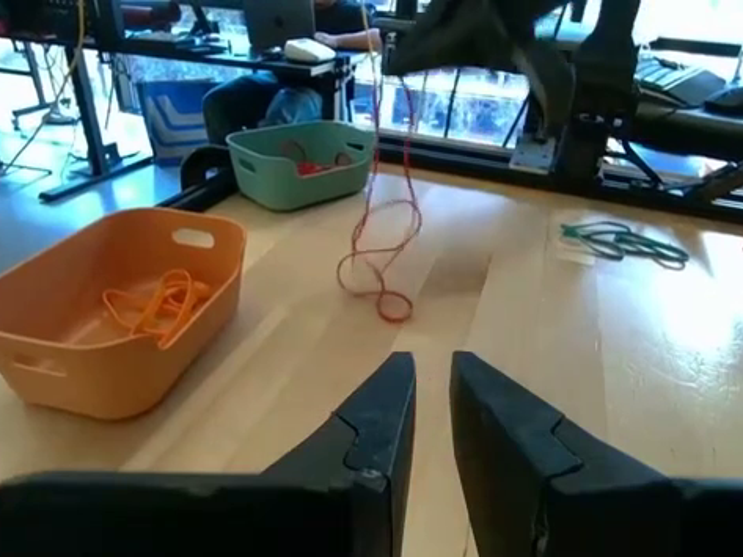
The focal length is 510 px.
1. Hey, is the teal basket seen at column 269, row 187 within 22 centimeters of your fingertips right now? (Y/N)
N
